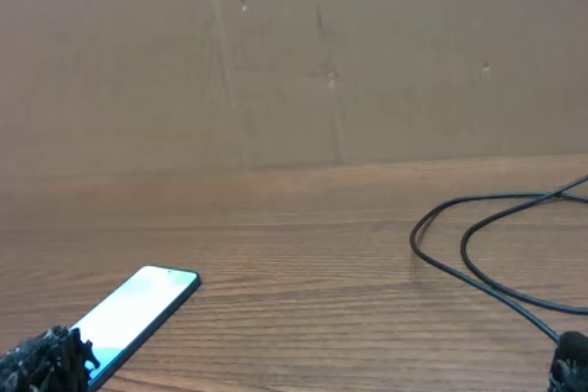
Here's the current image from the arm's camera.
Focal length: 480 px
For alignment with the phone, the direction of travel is left.
